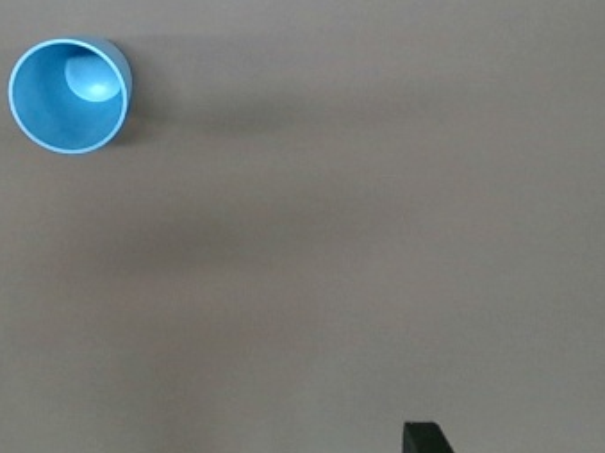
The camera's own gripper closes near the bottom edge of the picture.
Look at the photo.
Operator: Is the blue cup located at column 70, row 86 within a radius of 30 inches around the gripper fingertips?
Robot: yes
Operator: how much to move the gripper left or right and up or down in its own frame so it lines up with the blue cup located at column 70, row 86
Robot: left by 5.1 inches, up by 3.9 inches
